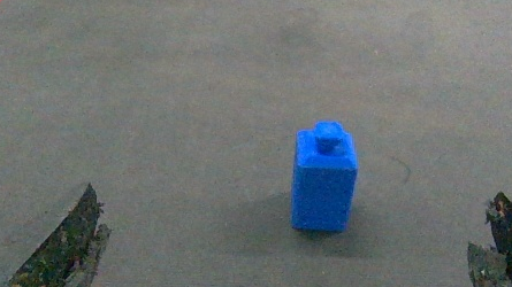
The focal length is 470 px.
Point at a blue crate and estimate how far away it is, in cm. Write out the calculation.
Position in the image: (326, 165)
Opposite edges: (293, 173), (355, 179)
Size in the image = √((355 − 293)² + (179 − 173)²) = 62 px
Physical size ≈ 4.8 cm
Distance from the camera = focal length × physical size / size in the image = 470 × 4.8 / 62 = 36.4 cm
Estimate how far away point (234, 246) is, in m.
0.375
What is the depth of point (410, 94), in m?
0.599
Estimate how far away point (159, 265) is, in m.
0.356
